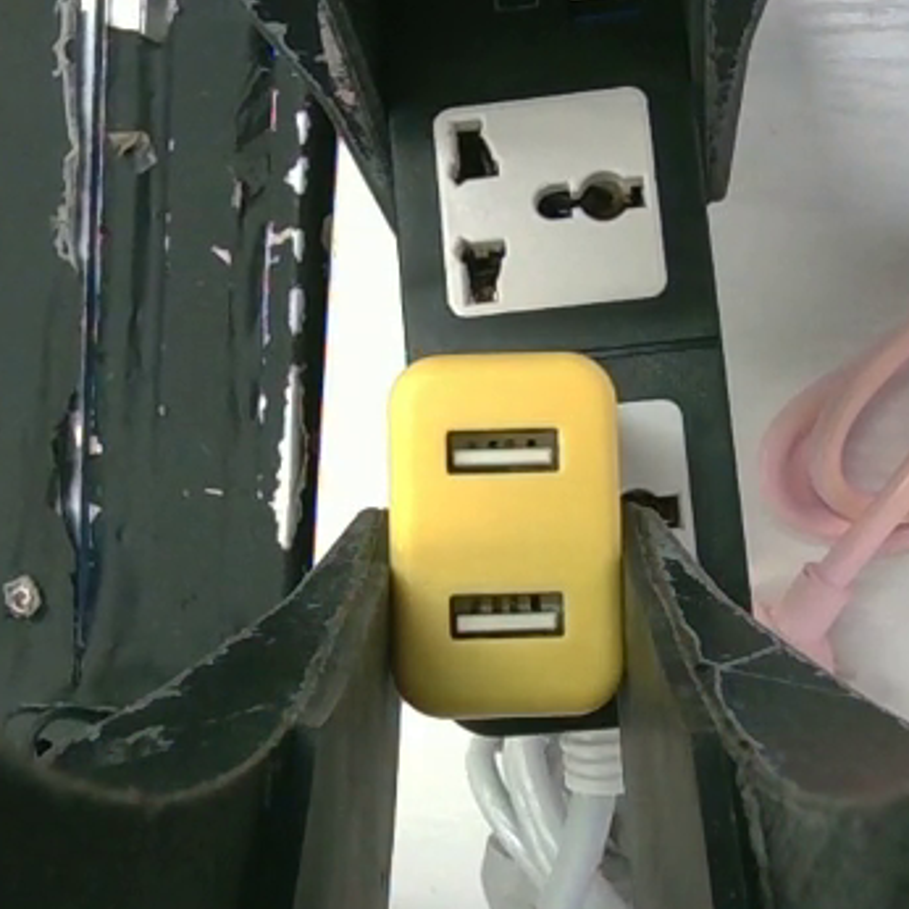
> Reading the image from its top edge downward, does the yellow plug come after the socket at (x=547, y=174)?
yes
> Using screen coordinates where y increases downward, is the dy needed to move a cursor from the socket to the yellow plug positive or negative?
positive
